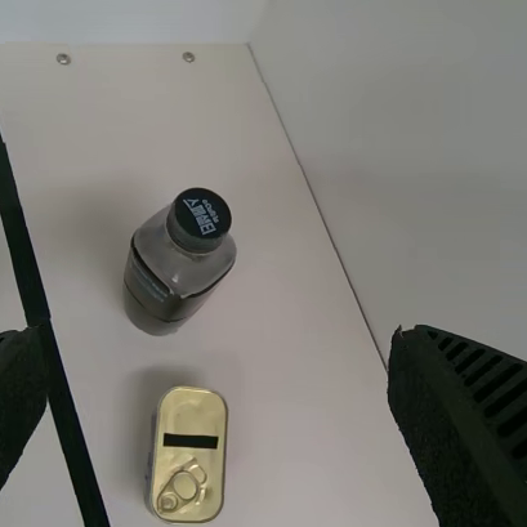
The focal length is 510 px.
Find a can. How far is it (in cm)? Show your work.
Location: (184, 470)
Opposite edges: (183, 521), (190, 386)
Apparent span = sqrt((190 - 183)**2 + (521 - 386)**2) = 135 px
Actual span ~ 10.0 cm
Depth = focal length * actual span / apparent span = 510 * 10.0 / 135 = 37.8 cm
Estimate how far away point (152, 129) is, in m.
0.533
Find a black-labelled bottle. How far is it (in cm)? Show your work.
Location: (182, 251)
Opposite edges: (143, 225), (210, 293)
Apparent span = sqrt((210 - 143)**2 + (293 - 225)**2) = 95 px
Actual span ~ 6.6 cm
Depth = focal length * actual span / apparent span = 510 * 6.6 / 95 = 35.4 cm
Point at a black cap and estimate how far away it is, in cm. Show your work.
Location: (199, 218)
Opposite edges: (184, 249), (212, 192)
Apparent span = sqrt((212 - 184)**2 + (249 - 192)**2) = 64 px
Actual span ~ 4.2 cm
Depth = focal length * actual span / apparent span = 510 * 4.2 / 64 = 33.5 cm
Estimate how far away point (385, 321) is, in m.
0.522
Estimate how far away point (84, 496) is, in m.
0.392
